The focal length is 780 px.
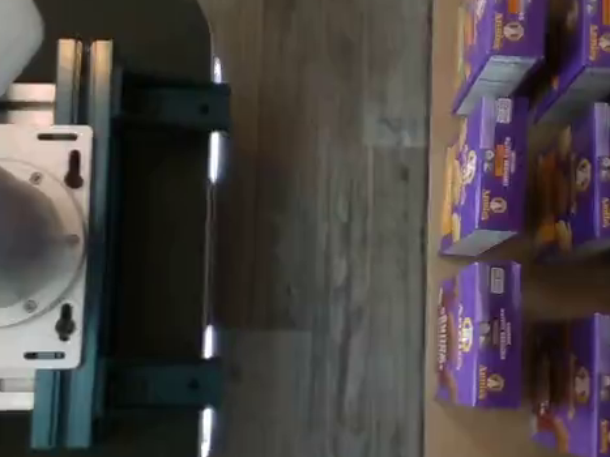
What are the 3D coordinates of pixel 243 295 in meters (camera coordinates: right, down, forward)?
(-0.079, 0.087, 1.023)

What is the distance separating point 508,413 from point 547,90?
388 millimetres

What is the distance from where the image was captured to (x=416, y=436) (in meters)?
1.00

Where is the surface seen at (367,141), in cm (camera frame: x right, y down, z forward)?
(8.5, -11.8, 106.1)

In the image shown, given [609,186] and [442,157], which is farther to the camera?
[442,157]

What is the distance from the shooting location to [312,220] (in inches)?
41.00

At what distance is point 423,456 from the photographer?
3.049 ft

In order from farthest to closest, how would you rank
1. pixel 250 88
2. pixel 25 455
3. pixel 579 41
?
pixel 250 88 > pixel 579 41 > pixel 25 455

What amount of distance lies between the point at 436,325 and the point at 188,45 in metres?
0.43

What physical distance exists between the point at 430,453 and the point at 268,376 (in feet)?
0.74

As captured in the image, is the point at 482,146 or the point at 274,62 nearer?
the point at 482,146

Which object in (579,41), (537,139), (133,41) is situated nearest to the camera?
(133,41)

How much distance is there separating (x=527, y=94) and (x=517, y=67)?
0.18 m

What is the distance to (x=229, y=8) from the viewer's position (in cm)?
109.2

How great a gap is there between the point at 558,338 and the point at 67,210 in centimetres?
53.1

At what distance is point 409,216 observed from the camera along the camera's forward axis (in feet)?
3.42

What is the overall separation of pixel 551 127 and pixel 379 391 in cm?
40.1

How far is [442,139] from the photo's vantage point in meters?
0.99

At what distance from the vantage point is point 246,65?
1077 mm

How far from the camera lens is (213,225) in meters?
0.75

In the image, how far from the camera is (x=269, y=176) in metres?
1.05

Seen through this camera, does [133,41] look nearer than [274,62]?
Yes

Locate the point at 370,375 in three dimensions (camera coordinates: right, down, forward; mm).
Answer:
(84, 189, 1008)
